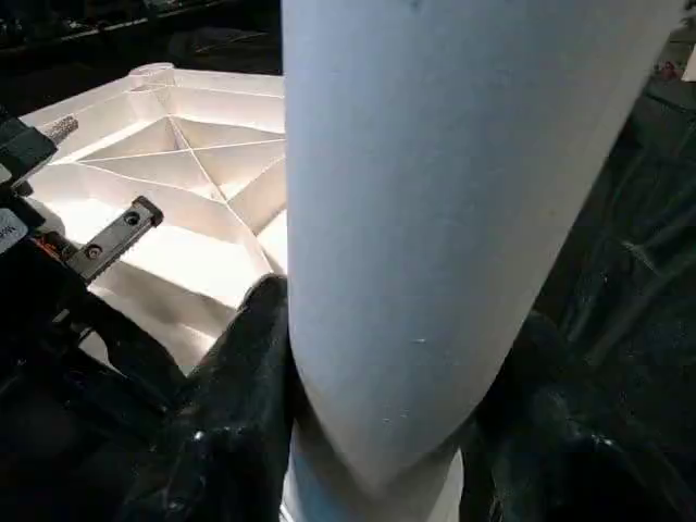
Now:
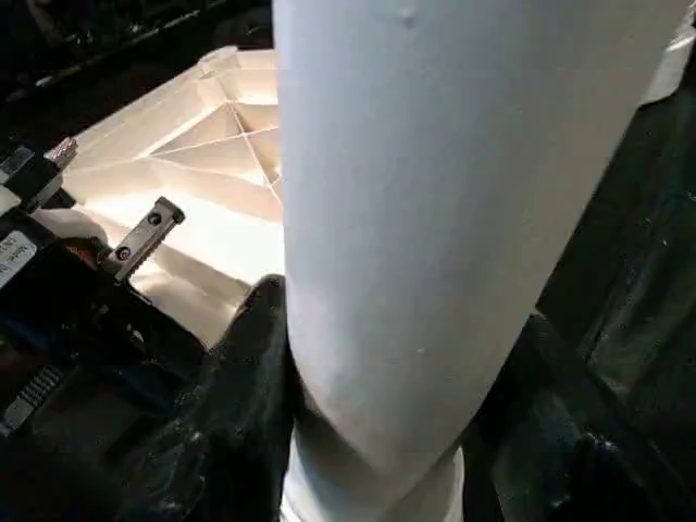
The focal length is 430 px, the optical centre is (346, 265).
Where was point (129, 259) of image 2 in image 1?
[100, 258]
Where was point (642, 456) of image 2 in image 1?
on the gripper
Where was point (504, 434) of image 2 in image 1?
on the gripper
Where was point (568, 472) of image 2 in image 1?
on the gripper
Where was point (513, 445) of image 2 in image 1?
on the gripper
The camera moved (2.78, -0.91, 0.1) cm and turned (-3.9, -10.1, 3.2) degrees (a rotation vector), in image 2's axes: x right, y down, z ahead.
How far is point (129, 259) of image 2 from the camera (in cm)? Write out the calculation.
Match in image 1: (100, 258)
Lens distortion: small
With the camera's turn undone = (100, 258) rotated by (3.9, 10.1, -3.2) degrees = (191, 241)
Shift in x = 191 - 129 = 62 px
Pixels from centre = 191 - 346 = -155 px
Depth = (focal length * move right - pixels from centre * move ahead) / shift = (430 * 2.78 - (-155) * 0.1) / 62 = (1195.4 - (-15.5)) / 62 = 1210.9 / 62 = 19.5 cm
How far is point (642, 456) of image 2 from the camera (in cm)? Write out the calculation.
Match in image 1: it moves with the camera, so can't triangulate
Depth by eye: about 5.5 cm
